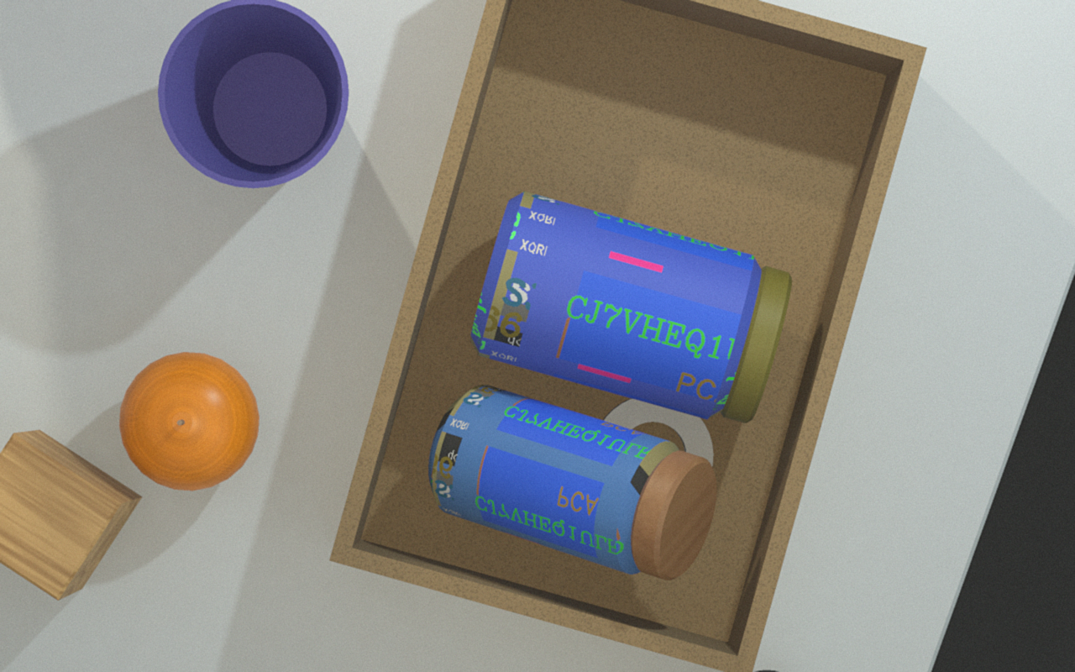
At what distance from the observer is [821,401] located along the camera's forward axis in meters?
1.418

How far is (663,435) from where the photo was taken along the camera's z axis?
1.490 meters

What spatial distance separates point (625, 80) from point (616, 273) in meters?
0.123

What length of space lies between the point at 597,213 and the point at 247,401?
18.6 centimetres

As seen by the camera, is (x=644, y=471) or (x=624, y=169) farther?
(x=624, y=169)

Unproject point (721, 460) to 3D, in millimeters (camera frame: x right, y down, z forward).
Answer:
(88, 60, 1490)

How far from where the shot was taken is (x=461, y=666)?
1492 millimetres

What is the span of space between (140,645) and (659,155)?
0.343 meters

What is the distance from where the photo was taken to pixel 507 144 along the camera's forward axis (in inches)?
58.72

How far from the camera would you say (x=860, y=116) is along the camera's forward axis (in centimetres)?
149.2

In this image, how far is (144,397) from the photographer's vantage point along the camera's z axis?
1439 millimetres

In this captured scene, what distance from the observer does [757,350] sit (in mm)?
1414

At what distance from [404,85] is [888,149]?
0.786ft

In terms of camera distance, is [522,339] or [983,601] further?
[983,601]

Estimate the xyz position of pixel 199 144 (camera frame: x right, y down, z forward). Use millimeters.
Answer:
(-157, -89, 1438)

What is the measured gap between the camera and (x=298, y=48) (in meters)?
1.466

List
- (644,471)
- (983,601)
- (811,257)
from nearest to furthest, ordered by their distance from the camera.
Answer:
(644,471)
(811,257)
(983,601)
